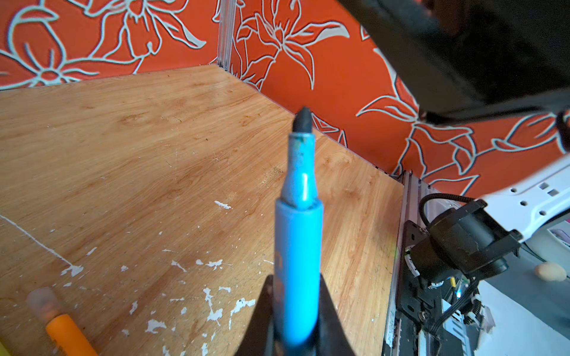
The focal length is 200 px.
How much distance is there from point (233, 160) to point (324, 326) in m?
0.364

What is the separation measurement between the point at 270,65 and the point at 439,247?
25.74 inches

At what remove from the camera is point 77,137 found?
0.329 metres

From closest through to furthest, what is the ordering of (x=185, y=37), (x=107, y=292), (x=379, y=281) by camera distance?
(x=107, y=292) < (x=379, y=281) < (x=185, y=37)

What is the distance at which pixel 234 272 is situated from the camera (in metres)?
0.267

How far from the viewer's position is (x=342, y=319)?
0.270 m

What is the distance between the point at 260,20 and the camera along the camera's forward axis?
0.629 meters

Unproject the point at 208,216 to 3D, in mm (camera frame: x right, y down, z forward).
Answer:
(-125, 65, 309)

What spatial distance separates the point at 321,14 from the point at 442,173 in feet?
1.751

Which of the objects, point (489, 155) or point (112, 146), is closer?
point (112, 146)

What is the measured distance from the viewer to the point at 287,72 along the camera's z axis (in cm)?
66.1

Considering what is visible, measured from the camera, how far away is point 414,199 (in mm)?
520

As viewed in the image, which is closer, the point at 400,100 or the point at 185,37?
the point at 400,100

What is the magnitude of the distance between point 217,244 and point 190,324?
9.0 cm

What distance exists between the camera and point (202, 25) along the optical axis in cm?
62.3

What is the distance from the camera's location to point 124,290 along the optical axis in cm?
22.0

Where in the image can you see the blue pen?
(297, 246)

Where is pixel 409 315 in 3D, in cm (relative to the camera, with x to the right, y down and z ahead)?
(17.9, 20.2, 29.9)
